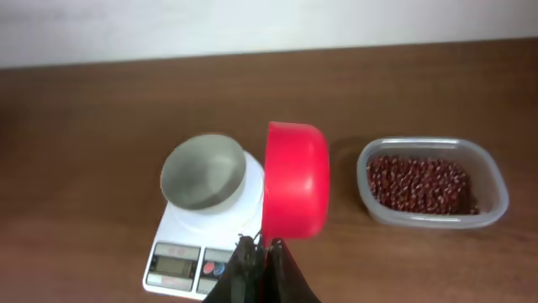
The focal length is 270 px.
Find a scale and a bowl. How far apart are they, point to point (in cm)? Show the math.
Scale: at (197, 236), depth ~ 38.3 cm
Bowl: at (458, 151), depth ~ 36.0 cm
Offset in the image plane ~ 37.3 cm
Depth offset = 38.3 - 36.0 = 2.3 cm
Straight-line distance = sqrt(offset in the image plane**2 + depth offset**2) = sqrt(37.3**2 + 2.3**2) = 37.4 cm
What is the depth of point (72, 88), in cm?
66.7
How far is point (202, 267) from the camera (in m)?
0.362
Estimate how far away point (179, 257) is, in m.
0.372
